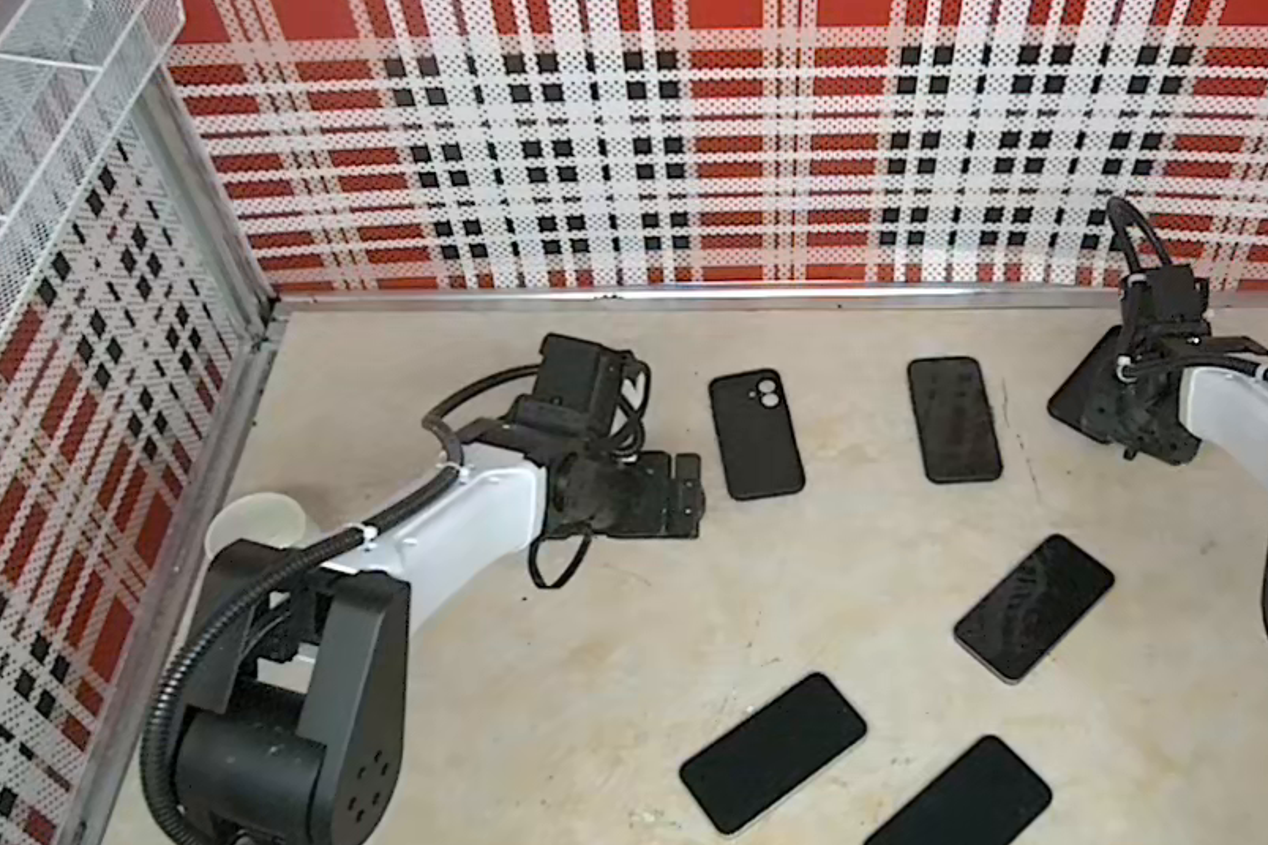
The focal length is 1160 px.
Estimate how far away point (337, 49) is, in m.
1.044
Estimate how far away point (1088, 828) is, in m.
0.883
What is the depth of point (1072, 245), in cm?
125.4
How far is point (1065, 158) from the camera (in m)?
1.165
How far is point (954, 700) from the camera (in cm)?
94.8
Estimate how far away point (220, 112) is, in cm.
109.1
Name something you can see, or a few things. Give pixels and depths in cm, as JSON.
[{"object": "black phone", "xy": [810, 722], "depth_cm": 93.0}, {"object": "black phone", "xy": [984, 795], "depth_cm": 89.5}, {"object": "black phone case", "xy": [761, 452], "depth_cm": 110.0}]
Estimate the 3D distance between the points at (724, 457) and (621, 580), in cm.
15.7
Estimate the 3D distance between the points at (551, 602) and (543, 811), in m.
0.181
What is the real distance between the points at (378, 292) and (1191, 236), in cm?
88.4
